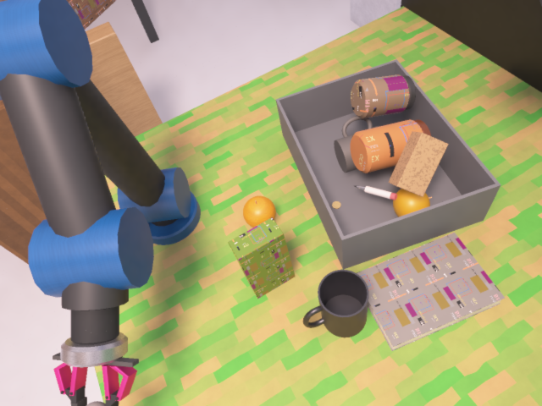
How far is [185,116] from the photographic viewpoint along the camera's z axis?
1144 mm

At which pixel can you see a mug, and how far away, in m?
(341, 301), 0.769 m

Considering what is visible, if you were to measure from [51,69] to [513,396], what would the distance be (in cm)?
80.4

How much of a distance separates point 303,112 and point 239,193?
9.96 inches

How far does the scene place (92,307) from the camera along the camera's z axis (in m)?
0.52

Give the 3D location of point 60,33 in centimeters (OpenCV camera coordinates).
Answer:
(-25.2, -20.3, 48.9)

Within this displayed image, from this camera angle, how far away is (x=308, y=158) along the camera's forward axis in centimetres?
98.1

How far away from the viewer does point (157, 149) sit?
1.09m

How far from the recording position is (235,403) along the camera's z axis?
703 millimetres

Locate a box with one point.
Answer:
(417, 162)

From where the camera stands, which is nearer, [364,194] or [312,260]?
[312,260]

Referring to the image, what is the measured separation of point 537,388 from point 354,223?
1.348ft

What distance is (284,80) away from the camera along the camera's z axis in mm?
1161

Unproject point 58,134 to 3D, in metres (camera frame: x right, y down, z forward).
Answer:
(-0.258, -0.083, 0.495)

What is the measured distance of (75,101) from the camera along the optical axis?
20.50 inches

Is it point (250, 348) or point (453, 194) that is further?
point (453, 194)

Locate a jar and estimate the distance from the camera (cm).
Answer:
(383, 145), 79.0 cm

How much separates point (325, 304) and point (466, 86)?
67.9 cm

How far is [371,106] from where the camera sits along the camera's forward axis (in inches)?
33.28
